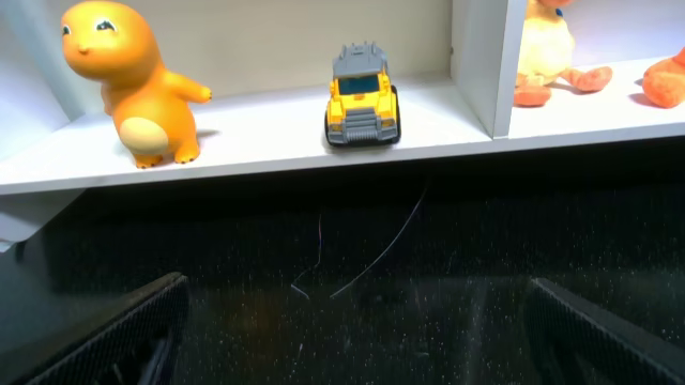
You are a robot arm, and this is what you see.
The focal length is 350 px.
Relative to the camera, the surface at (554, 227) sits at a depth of 0.323 metres.
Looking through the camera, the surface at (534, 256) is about 0.298 metres away.
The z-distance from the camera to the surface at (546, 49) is 0.309 metres.
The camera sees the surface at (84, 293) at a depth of 0.335 metres.
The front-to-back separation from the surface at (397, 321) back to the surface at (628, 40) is 0.106 metres.
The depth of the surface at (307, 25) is 0.423 metres.
